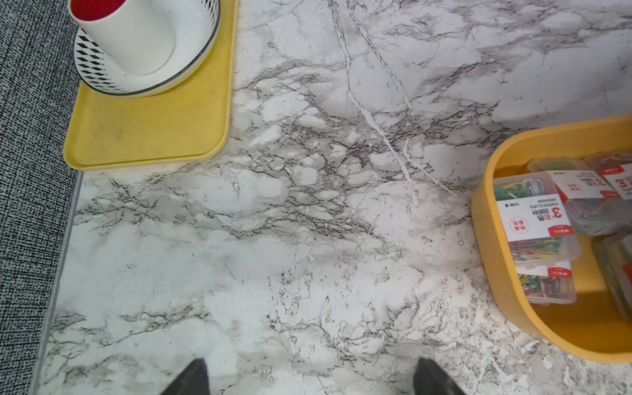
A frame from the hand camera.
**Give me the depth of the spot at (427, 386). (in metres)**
It's roughly 0.076 metres from the lens.

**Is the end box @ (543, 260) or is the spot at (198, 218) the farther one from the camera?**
My answer is the spot at (198, 218).

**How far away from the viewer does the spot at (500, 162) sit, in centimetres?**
It's 25.9 centimetres away.

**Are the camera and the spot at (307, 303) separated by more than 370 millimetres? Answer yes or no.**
no

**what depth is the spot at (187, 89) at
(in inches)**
Close to 14.5 inches.

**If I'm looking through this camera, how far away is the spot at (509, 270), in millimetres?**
It's about 209 millimetres away.

